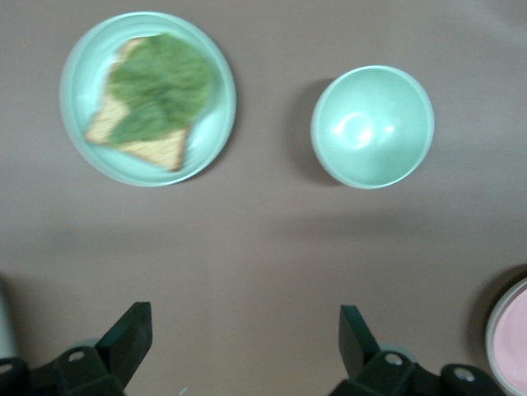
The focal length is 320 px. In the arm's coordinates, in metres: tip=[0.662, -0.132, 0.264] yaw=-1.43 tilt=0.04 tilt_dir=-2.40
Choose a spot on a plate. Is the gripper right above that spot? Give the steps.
Plate: at (92, 57)
Where the gripper would land: (254, 225)
Gap right in the picture ~ -0.187 m
Gap up in the picture ~ 0.209 m
Picture right, in the arm's axes = (cos(yaw), sin(yaw)) = (cos(-1.43), sin(-1.43)) = (0.140, -0.990)
Picture up, in the arm's axes = (-sin(yaw), cos(yaw)) = (0.990, 0.140)
Move = gap right * picture right + gap up * picture up = -0.187 * (0.140, -0.990) + 0.209 * (0.990, 0.140) = (0.181, 0.214) m
New position = tip + move = (0.662, -0.132) + (0.181, 0.214) = (0.843, 0.082) m
Length of the move = sqrt(0.181**2 + 0.214**2) = 0.280 m
Lined up (within 0.02 m)? 0.280 >= 0.02, so no
